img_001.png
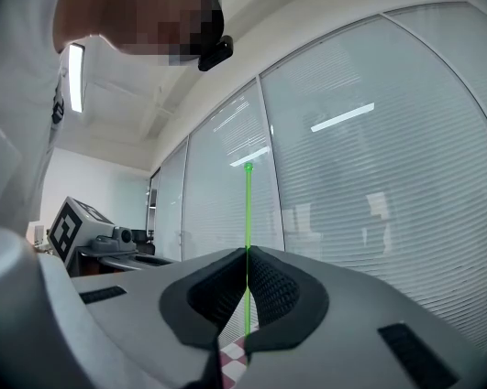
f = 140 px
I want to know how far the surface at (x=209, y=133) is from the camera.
Depth: 1187 millimetres.
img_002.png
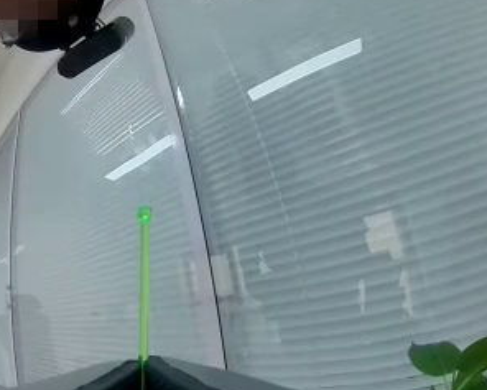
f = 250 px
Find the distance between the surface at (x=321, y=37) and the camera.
Maybe 509 millimetres.
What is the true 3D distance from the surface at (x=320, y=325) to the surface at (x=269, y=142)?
Straight line: 332 millimetres.
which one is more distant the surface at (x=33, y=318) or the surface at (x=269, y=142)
The farther one is the surface at (x=33, y=318).
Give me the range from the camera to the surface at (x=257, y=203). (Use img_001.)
Estimated at 717 millimetres.
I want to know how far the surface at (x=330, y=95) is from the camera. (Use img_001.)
I'd say 498 millimetres.
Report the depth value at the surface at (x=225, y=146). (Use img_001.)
I'd say 977 millimetres.
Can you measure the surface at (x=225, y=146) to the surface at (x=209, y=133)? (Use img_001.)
They're about 349 millimetres apart.
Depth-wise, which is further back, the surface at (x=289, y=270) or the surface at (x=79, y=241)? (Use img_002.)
I'd go with the surface at (x=79, y=241).
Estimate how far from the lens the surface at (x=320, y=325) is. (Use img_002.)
It's roughly 383 millimetres from the lens.
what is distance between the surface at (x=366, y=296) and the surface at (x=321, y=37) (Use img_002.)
Best guess: 490 millimetres.
